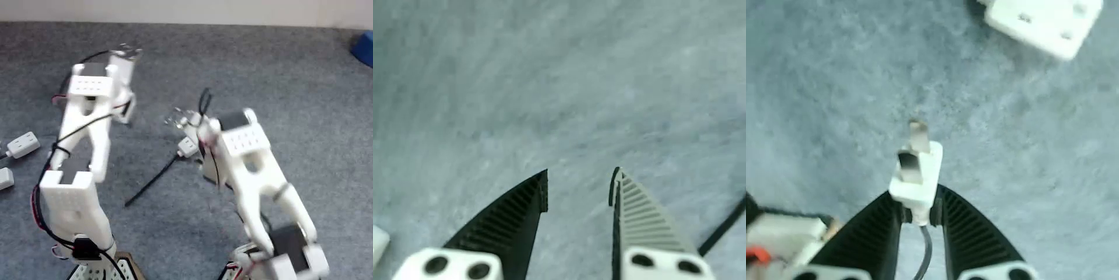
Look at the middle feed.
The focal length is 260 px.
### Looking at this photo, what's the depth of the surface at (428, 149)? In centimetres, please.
16.4 cm

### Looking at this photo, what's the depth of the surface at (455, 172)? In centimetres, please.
16.8 cm

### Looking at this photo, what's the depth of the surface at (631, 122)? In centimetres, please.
15.1 cm

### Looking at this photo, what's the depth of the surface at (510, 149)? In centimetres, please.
16.1 cm

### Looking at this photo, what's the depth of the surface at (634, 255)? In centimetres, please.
7.5 cm

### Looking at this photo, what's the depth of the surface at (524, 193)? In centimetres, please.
11.1 cm

